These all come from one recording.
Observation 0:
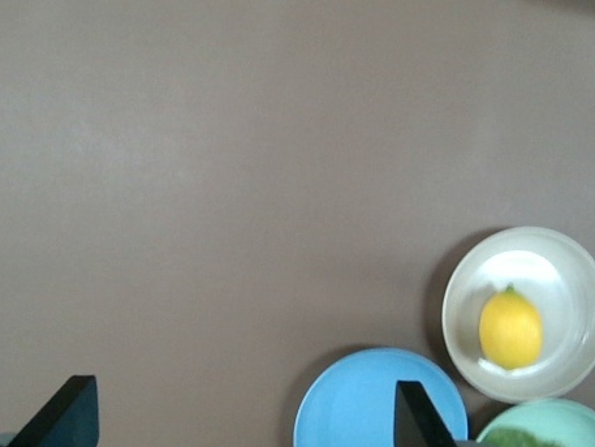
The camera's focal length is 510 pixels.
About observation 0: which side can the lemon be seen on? right
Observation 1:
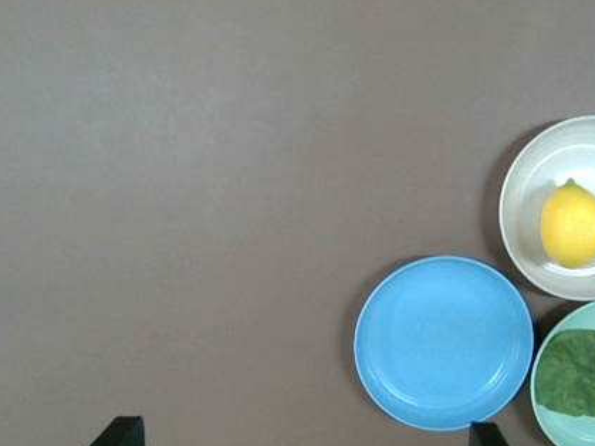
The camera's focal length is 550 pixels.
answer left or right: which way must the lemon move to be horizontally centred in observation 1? left
